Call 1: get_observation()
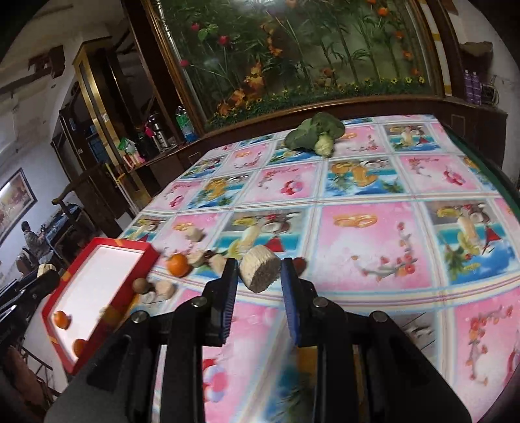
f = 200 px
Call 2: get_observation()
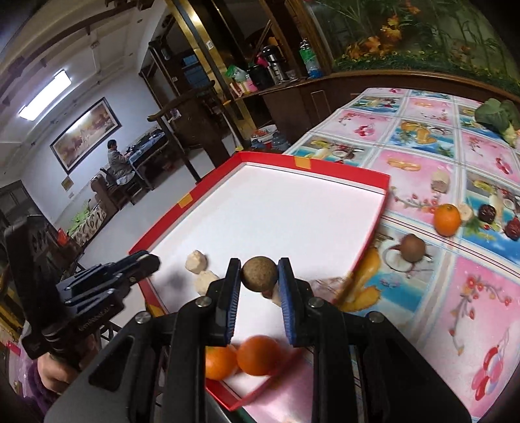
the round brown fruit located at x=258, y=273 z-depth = 113 mm
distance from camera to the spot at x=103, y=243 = 2630 mm
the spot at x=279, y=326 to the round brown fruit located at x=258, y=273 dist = 69 mm
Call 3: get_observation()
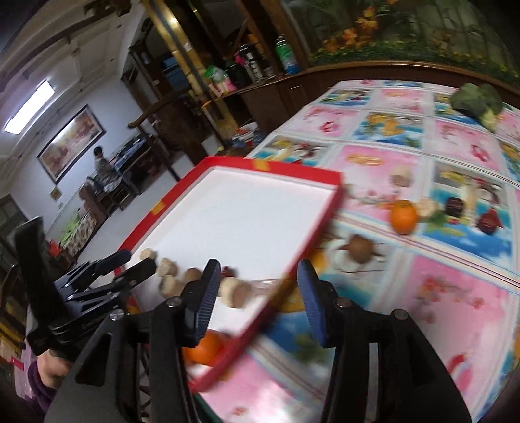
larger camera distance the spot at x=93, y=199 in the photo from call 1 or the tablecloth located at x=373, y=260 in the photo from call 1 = the spot at x=93, y=199 in the photo from call 1
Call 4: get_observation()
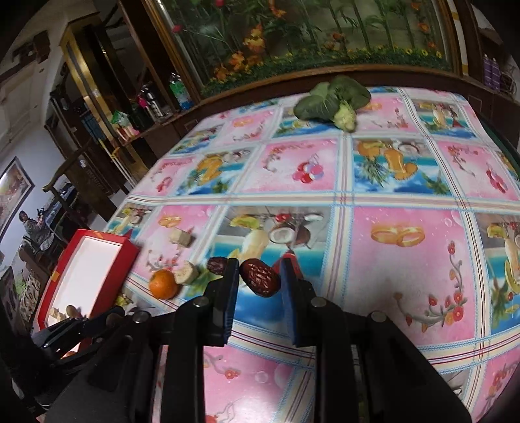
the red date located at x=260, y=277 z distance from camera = 108 mm
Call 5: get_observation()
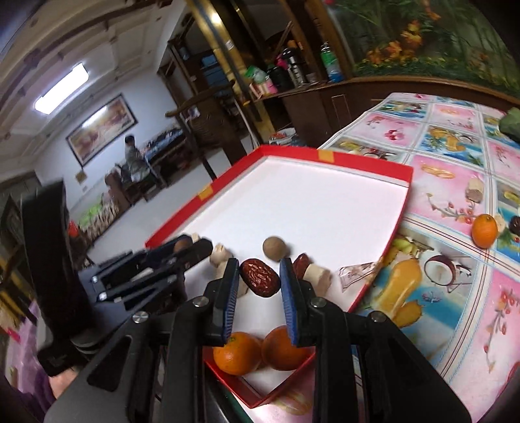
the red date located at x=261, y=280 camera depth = 108 mm
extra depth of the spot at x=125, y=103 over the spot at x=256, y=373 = 3407 mm
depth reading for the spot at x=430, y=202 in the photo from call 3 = 141 mm
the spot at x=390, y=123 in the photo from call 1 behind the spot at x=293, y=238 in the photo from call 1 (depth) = 144 mm
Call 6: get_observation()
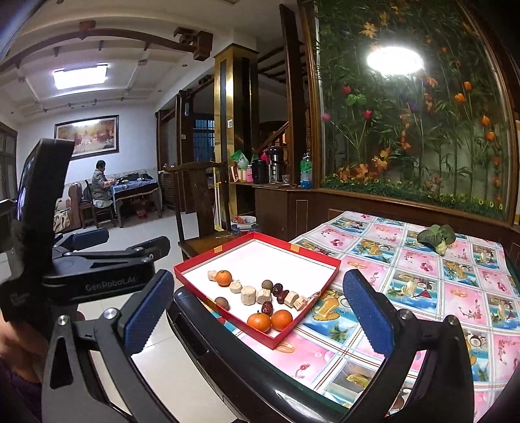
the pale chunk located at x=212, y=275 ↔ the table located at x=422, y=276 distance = 487 mm
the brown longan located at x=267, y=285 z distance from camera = 351 mm
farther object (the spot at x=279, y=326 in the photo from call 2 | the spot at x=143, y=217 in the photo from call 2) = the spot at x=143, y=217 in the photo from call 2
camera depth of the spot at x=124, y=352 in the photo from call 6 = 45 mm
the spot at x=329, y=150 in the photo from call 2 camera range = 313 mm
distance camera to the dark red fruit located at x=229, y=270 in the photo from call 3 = 199 mm
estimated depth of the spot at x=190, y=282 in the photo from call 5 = 207 mm
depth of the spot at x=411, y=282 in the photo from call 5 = 118 mm
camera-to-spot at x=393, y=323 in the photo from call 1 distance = 57 mm
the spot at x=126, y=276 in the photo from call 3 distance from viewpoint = 151 mm
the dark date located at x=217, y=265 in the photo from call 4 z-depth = 176 mm
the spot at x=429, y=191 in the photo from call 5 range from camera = 170 mm
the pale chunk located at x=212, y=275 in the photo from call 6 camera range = 379 mm
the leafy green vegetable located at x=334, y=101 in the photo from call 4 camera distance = 267 mm
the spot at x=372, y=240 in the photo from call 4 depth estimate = 152 mm
